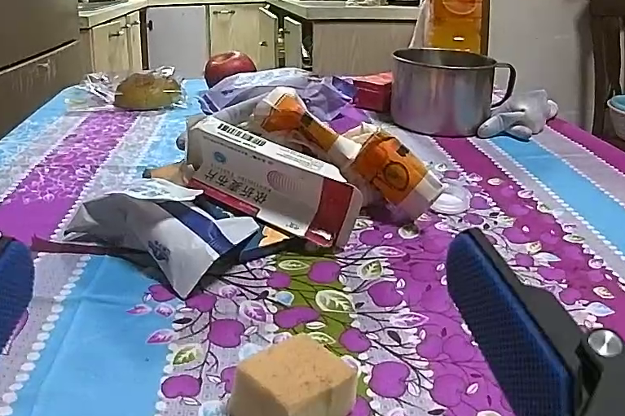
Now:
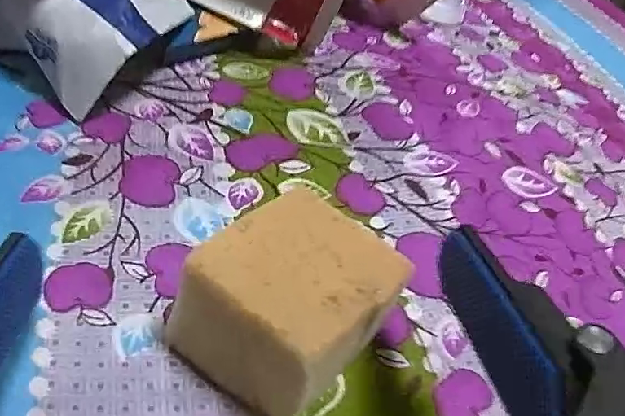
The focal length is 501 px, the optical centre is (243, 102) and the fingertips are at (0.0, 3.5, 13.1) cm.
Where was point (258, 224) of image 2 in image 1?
[276, 351]
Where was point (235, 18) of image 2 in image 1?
[286, 229]
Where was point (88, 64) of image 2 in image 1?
[189, 264]
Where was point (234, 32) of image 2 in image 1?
[286, 239]
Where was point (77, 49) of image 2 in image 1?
[182, 255]
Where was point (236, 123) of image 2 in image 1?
[282, 299]
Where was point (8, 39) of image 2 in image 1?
[133, 243]
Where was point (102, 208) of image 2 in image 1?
[196, 347]
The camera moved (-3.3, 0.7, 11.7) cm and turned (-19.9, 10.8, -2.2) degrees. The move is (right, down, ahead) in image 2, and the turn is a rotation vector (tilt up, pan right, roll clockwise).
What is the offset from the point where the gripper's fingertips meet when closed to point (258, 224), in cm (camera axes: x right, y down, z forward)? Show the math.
Match in image 1: (276, 351)
Lens distortion: large, but it has little effect on this depth
With the camera's turn undone = (276, 351) rotated by (19.9, -10.8, 2.2) degrees = (176, 159)
Shift in x = 176 − 258 = -82 px
Pixels from centre = 176 − 243 = -67 px
Depth = (focal length × move right − pixels from centre × move ahead) ÷ shift = (501 × (-3.3) − (-67) × 11.7) ÷ (-82) = (-1653.3 − (-783.9)) ÷ (-82) = -869.4 ÷ (-82) = 10.6 cm
Right of the camera = (x − centre x) × depth ÷ focal length = (258 − 243) × 10.6 ÷ 501 = 0.3 cm
Down from the camera = (y − centre y) × depth ÷ focal length = (224 − 102) × 10.6 ÷ 501 = 2.6 cm
From the fingertips = (right, down, depth) − fingertips = (0.3, 2.6, 10.6) − (0.0, 3.5, 13.1) = (0.3, -0.9, -2.5) cm
If I closed now, would that point be between the fingertips? maybe
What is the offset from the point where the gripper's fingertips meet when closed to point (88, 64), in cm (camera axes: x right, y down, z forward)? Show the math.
Match in image 1: (189, 264)
Lens distortion: too large to triangulate
Depth by eye ≈ 18.1 cm
Right of the camera ≈ -5.8 cm
Down from the camera ≈ -1.4 cm
From the fingertips = (right, down, depth) − fingertips = (-5.8, -1.4, 18.1) − (0.0, 3.5, 13.1) = (-5.8, -4.9, 5.0) cm
If I closed now, would that point be between the fingertips? no
